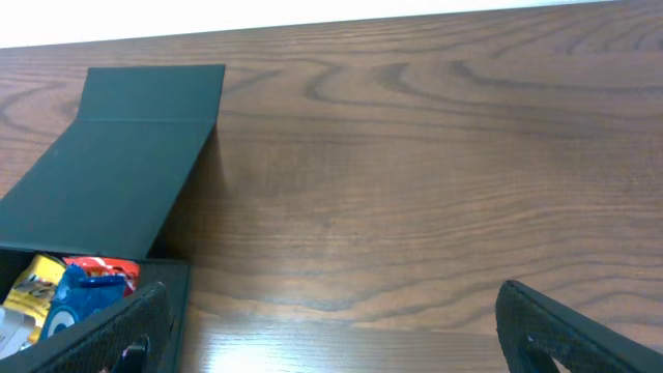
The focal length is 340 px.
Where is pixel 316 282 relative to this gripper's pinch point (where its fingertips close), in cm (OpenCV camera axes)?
(-1.2, 6.6, 25.3)

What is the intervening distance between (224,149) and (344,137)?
143mm

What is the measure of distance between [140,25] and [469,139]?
44.3 cm

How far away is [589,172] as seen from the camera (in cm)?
32.9

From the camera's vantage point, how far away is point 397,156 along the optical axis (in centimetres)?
36.4

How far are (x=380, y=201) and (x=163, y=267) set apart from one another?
22.7 centimetres

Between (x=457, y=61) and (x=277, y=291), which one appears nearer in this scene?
(x=277, y=291)

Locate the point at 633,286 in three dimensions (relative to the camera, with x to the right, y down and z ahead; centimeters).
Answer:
(27.6, 9.2, 30.1)

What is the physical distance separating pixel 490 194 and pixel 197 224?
1.045 ft

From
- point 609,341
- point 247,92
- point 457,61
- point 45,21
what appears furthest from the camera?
point 45,21

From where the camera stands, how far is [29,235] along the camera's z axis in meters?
0.320

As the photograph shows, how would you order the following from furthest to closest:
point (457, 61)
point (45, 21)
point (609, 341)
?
point (45, 21), point (457, 61), point (609, 341)

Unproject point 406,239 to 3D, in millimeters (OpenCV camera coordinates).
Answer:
(80, 56, 343)

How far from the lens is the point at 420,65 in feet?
1.257

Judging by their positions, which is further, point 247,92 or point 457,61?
point 247,92

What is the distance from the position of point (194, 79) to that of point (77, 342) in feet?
1.366

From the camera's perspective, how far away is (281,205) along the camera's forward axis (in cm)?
37.2

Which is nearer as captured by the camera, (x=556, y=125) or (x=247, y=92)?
(x=556, y=125)

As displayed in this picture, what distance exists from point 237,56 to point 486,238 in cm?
36.0

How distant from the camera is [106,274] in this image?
31.6cm

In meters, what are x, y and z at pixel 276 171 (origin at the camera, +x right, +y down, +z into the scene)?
(-0.059, -0.015, 0.382)

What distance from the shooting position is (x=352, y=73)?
39.4cm

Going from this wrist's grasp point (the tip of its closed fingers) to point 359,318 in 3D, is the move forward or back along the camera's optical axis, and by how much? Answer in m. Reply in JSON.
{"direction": "forward", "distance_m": 0.238}

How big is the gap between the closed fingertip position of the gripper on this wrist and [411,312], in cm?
26.1

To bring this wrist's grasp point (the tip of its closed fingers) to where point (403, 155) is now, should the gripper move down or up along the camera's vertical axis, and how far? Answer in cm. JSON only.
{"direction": "up", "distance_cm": 6.6}

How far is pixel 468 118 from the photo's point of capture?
360 mm

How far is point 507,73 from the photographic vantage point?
36.5cm
